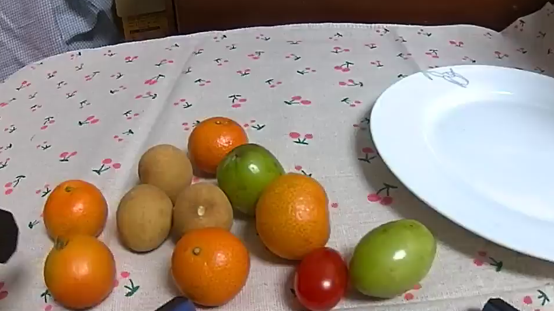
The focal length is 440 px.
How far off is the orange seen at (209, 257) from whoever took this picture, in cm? About 14.9 cm
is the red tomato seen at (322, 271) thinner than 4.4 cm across Yes
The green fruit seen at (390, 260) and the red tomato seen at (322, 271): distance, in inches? About 1.0 in
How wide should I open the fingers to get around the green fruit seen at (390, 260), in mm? About 34 mm
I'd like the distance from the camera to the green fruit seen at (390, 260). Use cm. About 15.2 cm
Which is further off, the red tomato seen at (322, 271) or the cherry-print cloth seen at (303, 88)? The cherry-print cloth
